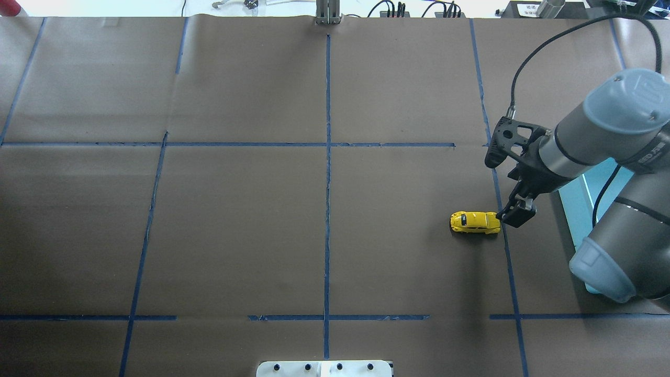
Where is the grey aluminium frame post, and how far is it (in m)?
(327, 12), 0.991 m
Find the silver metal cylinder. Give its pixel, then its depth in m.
(547, 9), 1.079 m
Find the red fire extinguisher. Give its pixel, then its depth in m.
(8, 8), 1.141 m
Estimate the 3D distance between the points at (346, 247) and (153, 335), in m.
0.430
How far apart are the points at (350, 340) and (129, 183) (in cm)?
61.4
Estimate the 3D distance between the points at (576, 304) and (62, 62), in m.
1.385
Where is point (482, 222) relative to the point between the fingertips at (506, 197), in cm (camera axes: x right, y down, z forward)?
-0.6, 5.7, 9.7
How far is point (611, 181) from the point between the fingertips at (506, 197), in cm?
16.4
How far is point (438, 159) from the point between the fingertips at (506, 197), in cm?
22.6
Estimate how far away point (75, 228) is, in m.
0.819
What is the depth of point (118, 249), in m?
0.802
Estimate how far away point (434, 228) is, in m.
0.824
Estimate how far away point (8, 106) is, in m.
0.929
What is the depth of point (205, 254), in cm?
79.8
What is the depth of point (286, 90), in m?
0.951
